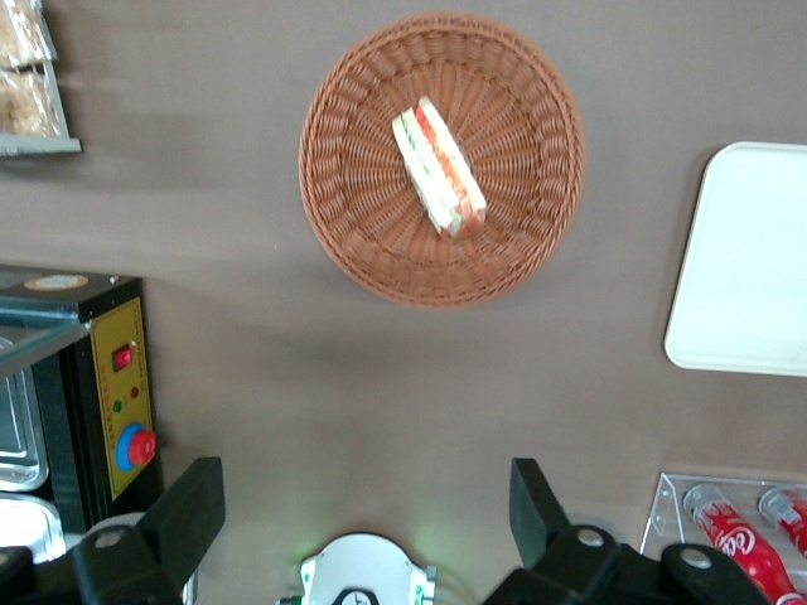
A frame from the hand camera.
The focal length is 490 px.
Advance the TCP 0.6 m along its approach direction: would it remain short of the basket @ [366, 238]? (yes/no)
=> no
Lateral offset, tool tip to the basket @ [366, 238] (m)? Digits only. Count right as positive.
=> -0.033
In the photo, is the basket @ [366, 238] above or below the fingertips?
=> above
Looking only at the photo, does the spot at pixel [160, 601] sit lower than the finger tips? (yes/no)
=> yes
